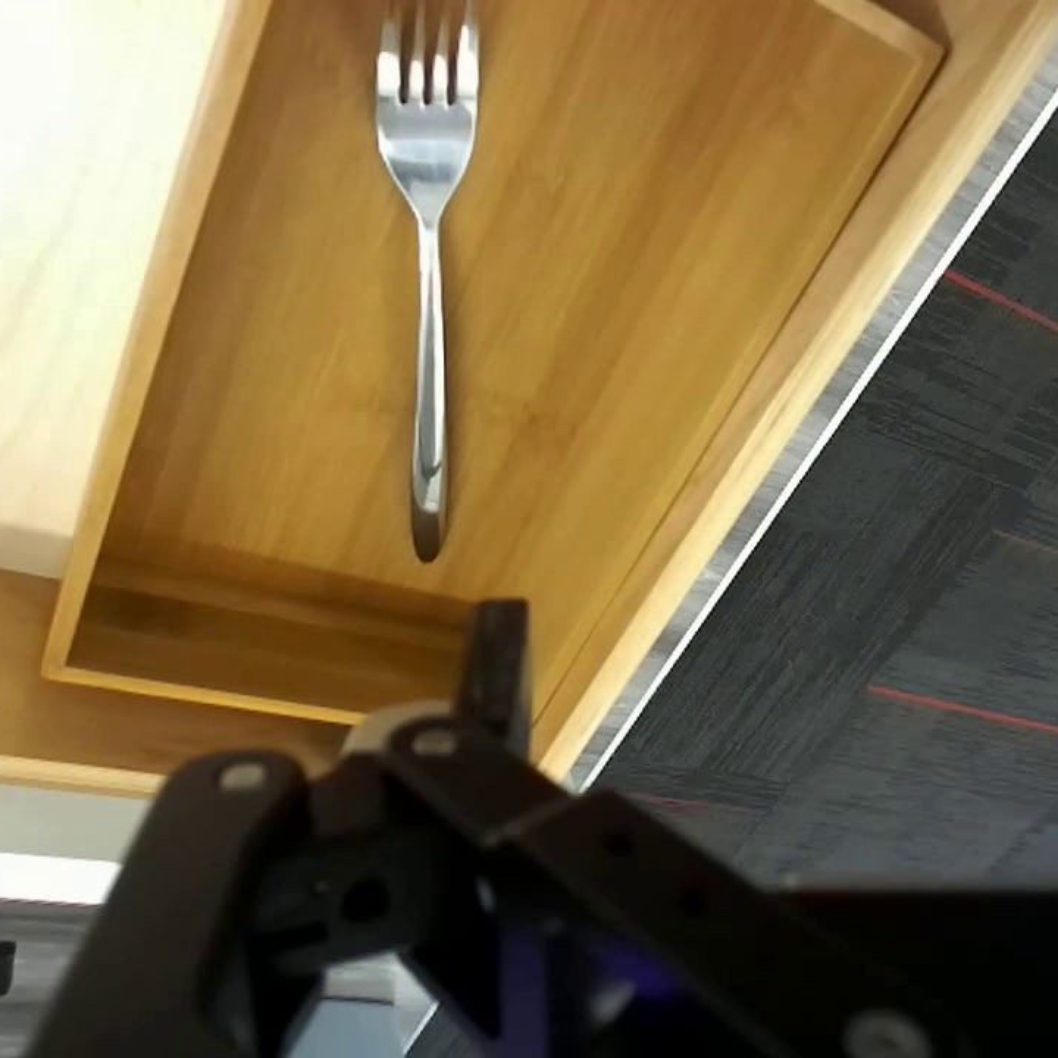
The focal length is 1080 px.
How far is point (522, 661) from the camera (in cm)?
13.7
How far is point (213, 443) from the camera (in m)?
0.34
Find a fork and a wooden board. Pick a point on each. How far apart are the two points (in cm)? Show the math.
Fork: pixel (428, 97), depth ≈ 29.4 cm
Wooden board: pixel (689, 122), depth ≈ 31.8 cm
Gap in the image plane ≈ 7.3 cm
Depth gap = 31.8 − 29.4 = 2.4 cm
Total distance = √(gap in the image plane² + depth gap²) = √(7.3² + 2.4²) = 7.7 cm
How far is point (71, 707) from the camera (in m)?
0.33
